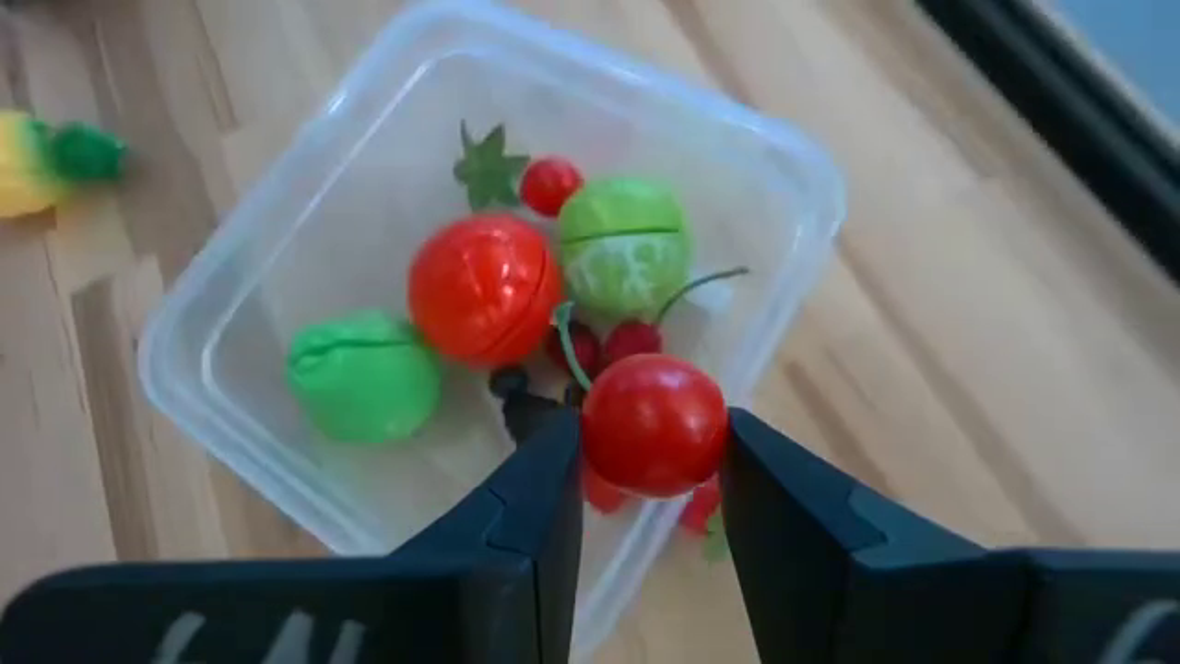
Camera-to-red tomato range? (Unit: millimetres) roughly 209 millimetres
Let me check the distance from the small red ball located at (651, 423) to the tupperware located at (240, 399). (Unit: millimetres) roughly 226 millimetres
Determine the physical width of the small red ball. (Unit: millimetres) roughly 23 millimetres
Guess how far the tupperware is from the lens. (Unit: millimetres) roughly 251 millimetres
How much distance separates the camera from the small red ball? (Unit: millimetres) roughly 91 millimetres
